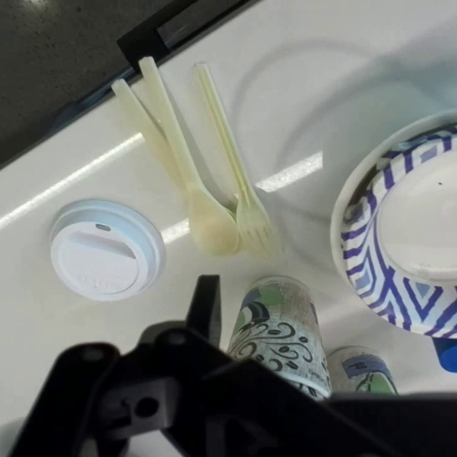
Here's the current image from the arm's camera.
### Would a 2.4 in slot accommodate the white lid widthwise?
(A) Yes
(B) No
B

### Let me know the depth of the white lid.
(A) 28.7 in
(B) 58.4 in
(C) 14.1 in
C

